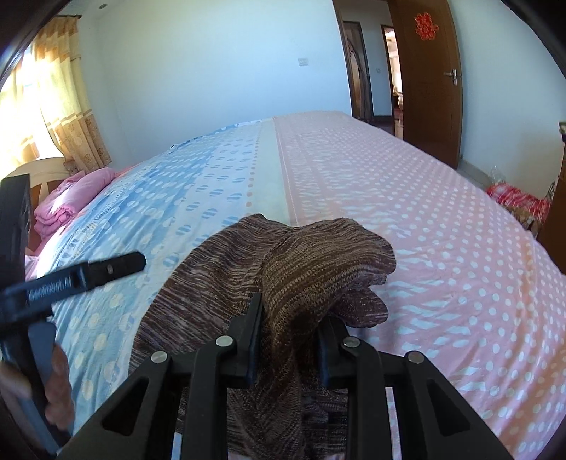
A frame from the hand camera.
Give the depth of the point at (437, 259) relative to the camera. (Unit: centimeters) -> ~20.0 centimeters.
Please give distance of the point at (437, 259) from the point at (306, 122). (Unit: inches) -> ~33.9 inches.
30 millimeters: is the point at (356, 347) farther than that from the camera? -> Yes.
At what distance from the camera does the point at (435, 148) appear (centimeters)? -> ~176.9 centimeters.
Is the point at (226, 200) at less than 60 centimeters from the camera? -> Yes.
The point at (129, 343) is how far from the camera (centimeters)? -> ~18.8 centimeters.
